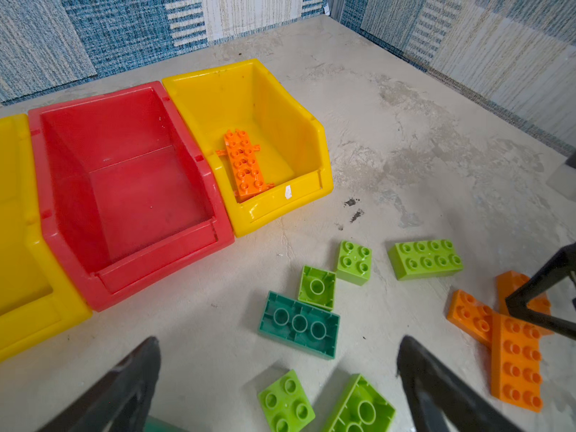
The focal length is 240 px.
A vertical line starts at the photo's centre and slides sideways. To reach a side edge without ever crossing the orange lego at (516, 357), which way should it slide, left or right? left
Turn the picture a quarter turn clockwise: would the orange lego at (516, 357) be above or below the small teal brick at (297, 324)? below
